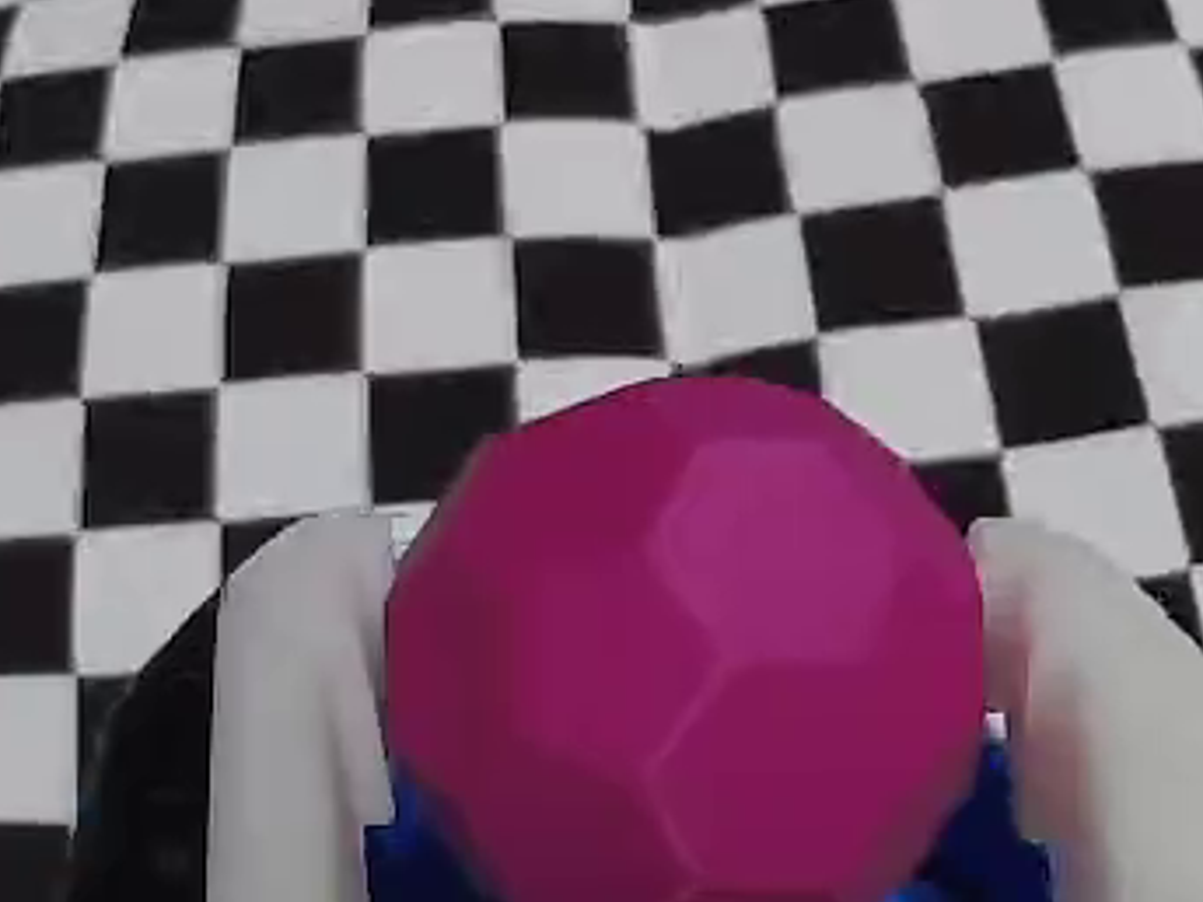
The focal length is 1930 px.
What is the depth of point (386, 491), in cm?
23.9
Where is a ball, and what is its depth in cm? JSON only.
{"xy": [680, 624], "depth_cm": 10.2}
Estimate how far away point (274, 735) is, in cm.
9.6
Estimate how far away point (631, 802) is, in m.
0.099
